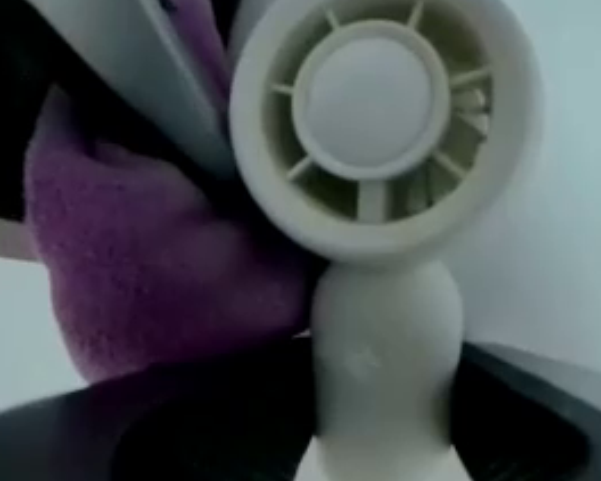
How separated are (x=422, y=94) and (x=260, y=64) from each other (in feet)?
0.136

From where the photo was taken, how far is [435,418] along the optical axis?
84 mm

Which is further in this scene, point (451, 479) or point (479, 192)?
point (451, 479)

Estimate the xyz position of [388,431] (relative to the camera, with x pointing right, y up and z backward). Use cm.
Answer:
(2.1, -5.2, -8.7)

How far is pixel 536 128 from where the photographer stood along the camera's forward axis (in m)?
0.056

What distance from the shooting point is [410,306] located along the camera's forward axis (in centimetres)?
8.0

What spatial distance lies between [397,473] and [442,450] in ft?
0.047

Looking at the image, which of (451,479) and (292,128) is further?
(451,479)

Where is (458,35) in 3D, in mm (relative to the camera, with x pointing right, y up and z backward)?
(34, 46, -62)

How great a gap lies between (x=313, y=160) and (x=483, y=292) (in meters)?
0.073

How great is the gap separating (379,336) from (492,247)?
50mm

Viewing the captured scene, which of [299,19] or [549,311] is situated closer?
[299,19]

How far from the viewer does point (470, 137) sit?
65 mm

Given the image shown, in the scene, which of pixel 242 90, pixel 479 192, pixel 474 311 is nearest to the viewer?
pixel 479 192

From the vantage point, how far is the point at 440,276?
3.27 inches

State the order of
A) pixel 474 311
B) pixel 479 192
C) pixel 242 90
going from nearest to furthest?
pixel 479 192 → pixel 242 90 → pixel 474 311

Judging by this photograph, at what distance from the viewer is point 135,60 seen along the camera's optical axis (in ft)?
0.213

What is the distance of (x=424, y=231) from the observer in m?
0.068

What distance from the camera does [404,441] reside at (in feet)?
0.284

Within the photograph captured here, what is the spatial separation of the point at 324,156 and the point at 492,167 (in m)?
0.037

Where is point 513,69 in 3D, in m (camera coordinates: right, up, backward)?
(0.043, 0.034, -0.055)

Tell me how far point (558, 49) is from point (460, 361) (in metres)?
0.102

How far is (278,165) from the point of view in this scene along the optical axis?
82 mm
